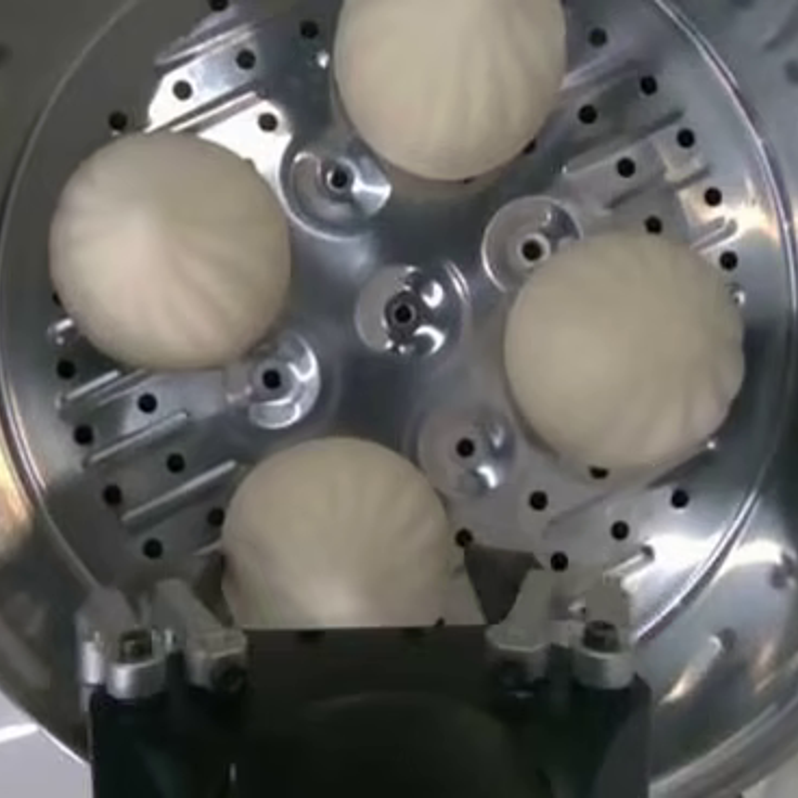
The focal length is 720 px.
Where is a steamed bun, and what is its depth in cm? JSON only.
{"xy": [165, 248], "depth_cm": 20.8}
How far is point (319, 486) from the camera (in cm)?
23.5
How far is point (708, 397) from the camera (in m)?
0.208
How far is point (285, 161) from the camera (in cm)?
24.8
